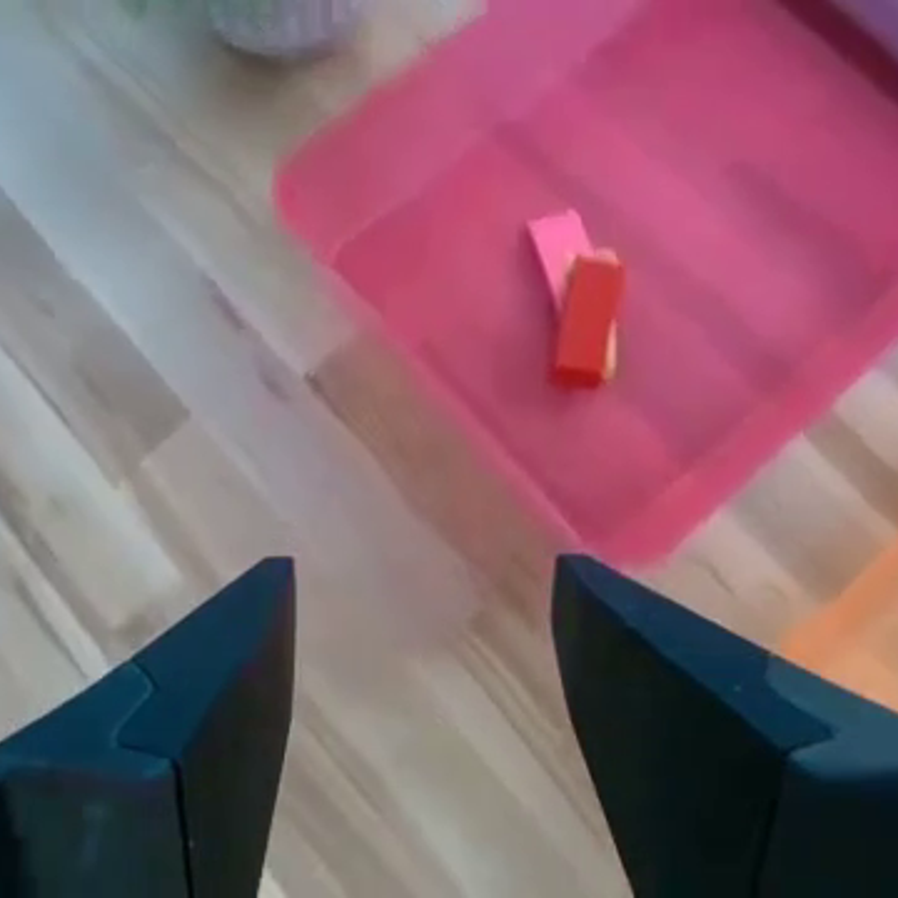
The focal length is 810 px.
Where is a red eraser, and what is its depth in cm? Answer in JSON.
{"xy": [589, 310], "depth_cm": 31.2}
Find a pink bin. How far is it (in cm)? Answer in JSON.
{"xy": [841, 278], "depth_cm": 33.3}
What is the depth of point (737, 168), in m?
0.346
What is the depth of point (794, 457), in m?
0.321
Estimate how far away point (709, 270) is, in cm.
33.7
